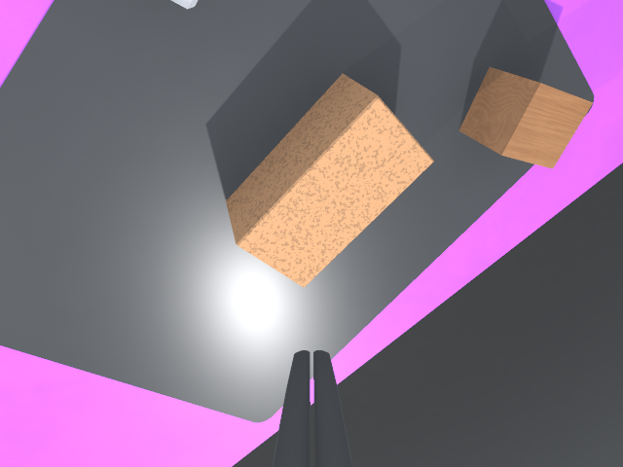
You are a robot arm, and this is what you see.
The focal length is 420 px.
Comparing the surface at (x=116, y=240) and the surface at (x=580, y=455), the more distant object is the surface at (x=580, y=455).
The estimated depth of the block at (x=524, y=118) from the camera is 21 centimetres.
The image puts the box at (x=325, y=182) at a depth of 19 centimetres.
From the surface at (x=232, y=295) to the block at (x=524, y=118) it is 19 centimetres.
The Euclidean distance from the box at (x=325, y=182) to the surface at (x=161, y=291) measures 13 centimetres.
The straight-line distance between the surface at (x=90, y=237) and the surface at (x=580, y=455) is 285 centimetres.
